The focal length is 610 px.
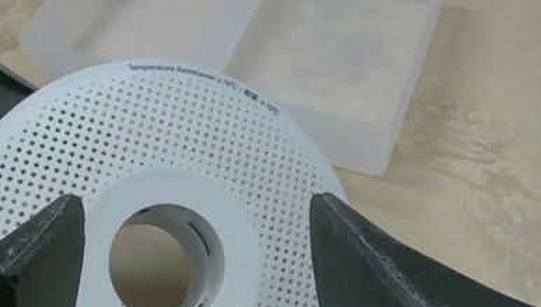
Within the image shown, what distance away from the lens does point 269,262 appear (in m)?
0.293

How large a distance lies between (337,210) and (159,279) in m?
0.277

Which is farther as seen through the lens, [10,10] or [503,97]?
[10,10]

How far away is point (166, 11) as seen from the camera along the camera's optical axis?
1.740 feet

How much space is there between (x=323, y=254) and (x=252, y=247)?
0.525 ft

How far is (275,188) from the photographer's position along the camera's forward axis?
0.996 feet

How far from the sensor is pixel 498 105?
44.2 centimetres

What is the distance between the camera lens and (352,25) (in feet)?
1.633

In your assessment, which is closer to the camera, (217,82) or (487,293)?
(487,293)

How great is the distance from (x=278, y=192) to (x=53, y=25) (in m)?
0.287

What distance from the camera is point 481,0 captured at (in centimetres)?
50.2

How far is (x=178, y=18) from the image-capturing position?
524 millimetres

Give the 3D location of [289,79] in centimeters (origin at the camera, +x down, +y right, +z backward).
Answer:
(-5.7, 1.3, -47.4)

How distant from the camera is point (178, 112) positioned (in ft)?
0.963

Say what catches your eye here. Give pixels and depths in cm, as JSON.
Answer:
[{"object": "perforated disc", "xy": [157, 133], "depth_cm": 28.7}]

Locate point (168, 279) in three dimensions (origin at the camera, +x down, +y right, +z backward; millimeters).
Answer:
(80, -65, -384)

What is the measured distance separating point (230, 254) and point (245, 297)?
0.83 inches

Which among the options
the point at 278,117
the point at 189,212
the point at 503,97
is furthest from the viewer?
the point at 503,97
